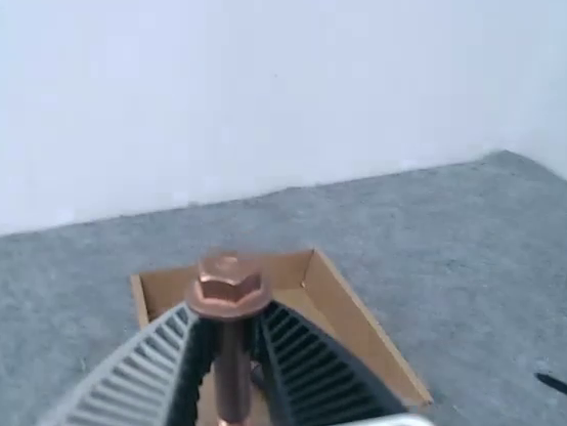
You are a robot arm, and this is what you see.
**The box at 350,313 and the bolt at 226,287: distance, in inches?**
9.9 in

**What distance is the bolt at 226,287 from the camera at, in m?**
0.103 m

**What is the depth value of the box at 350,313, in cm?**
34.0 cm

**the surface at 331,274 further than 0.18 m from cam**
yes

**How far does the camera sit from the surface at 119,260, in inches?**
15.3 in

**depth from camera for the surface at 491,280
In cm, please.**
42.4 cm

